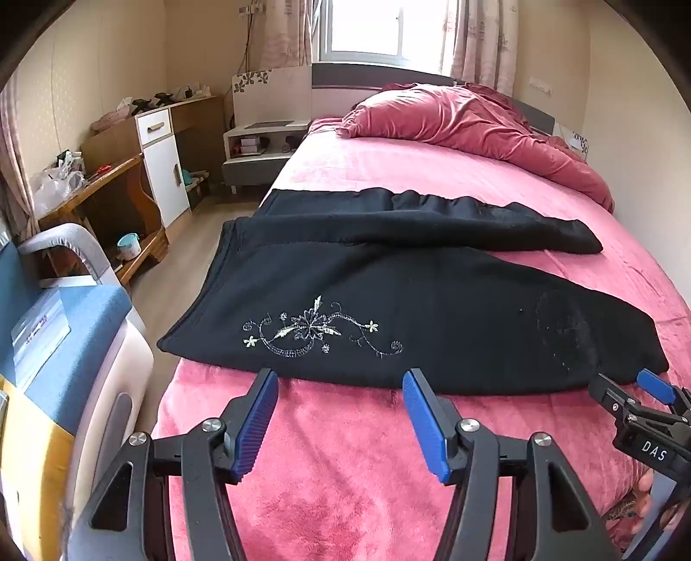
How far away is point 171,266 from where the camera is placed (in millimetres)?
1137

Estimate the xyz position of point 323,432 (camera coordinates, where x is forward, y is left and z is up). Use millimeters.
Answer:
(198, 15, -107)

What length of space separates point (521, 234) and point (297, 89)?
1797mm

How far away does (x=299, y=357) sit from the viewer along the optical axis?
0.778 ft

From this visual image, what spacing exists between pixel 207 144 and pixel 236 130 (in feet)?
1.268

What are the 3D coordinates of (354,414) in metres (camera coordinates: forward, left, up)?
(0.210, -0.011, -0.096)

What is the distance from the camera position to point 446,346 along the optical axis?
0.252m

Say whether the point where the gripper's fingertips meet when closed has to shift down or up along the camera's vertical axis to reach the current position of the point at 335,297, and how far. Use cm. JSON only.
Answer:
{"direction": "up", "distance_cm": 3.9}

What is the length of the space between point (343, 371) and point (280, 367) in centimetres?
5.7

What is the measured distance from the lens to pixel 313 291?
0.963 feet

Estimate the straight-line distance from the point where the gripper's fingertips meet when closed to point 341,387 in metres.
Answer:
0.105

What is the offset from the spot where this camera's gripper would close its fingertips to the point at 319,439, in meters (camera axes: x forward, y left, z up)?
(0.063, 0.017, -0.076)

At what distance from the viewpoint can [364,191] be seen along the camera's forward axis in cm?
47.5

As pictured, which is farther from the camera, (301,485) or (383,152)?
(383,152)

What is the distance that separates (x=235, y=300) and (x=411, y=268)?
21.6 cm

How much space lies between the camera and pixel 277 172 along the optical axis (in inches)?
59.93

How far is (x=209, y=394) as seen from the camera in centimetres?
21.3

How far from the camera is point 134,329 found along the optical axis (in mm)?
598

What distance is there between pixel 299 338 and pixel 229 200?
5.710 feet

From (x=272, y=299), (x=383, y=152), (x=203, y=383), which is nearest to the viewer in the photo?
(x=203, y=383)

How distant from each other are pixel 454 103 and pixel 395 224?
114.9cm

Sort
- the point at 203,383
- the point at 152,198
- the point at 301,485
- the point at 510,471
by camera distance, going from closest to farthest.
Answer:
1. the point at 510,471
2. the point at 301,485
3. the point at 203,383
4. the point at 152,198

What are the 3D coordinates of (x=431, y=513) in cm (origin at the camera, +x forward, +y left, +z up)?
(14.6, -6.9, -16.2)

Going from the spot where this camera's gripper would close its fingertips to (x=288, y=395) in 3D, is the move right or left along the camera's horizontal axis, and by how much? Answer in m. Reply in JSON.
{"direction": "left", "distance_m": 0.046}

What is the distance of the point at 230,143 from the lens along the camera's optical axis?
1.478 metres

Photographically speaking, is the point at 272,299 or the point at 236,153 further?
the point at 236,153
